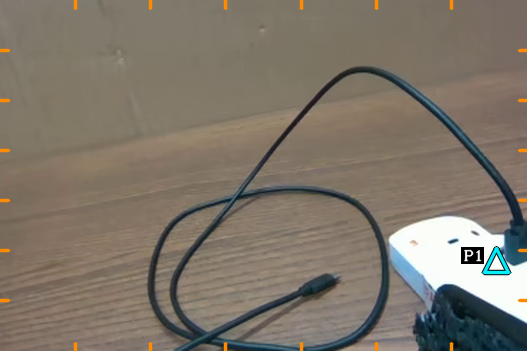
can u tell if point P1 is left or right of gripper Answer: right
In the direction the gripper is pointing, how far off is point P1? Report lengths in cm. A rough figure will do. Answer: 13
